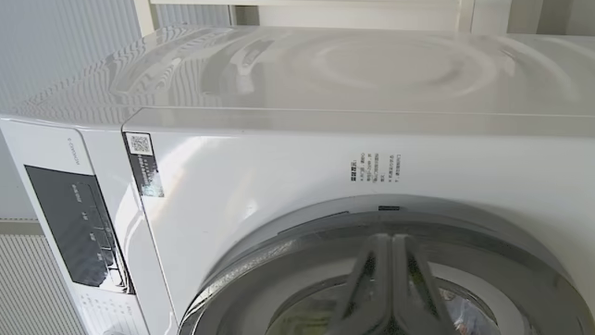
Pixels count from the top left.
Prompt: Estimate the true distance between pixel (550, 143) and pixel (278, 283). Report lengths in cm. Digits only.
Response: 29.1

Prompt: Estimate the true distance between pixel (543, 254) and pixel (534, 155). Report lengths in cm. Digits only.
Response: 10.3

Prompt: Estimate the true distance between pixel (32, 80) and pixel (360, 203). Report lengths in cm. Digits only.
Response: 124.5

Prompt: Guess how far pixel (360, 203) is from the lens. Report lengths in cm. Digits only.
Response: 44.1

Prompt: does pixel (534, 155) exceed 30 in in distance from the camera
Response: no

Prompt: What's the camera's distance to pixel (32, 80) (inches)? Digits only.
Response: 54.0

